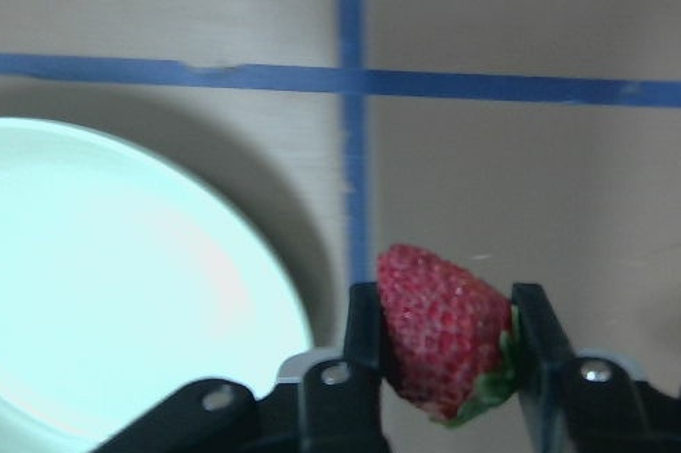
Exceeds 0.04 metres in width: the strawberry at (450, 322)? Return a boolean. false
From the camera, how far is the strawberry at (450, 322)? 13.2 centimetres
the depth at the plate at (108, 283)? 28.0 centimetres
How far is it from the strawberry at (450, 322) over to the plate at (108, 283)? 20.1 centimetres
